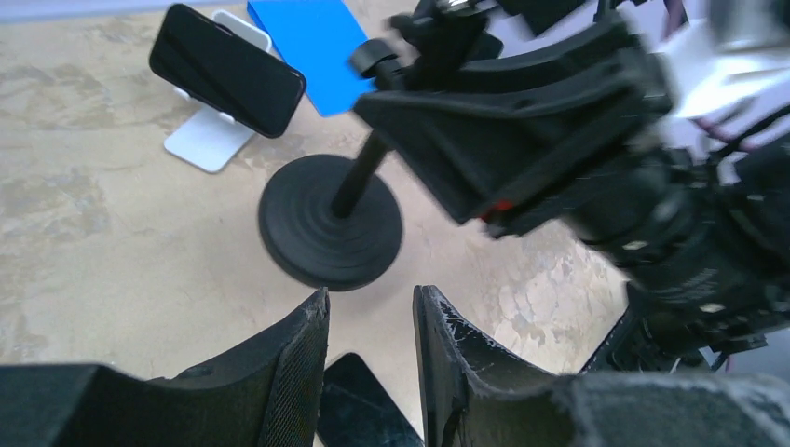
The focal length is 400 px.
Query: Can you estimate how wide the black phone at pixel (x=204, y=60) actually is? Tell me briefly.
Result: About 2.9 inches across.
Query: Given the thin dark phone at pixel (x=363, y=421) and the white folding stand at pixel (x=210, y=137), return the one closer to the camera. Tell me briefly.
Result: Closer: the thin dark phone
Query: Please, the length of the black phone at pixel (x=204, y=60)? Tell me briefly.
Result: About 5.9 inches.
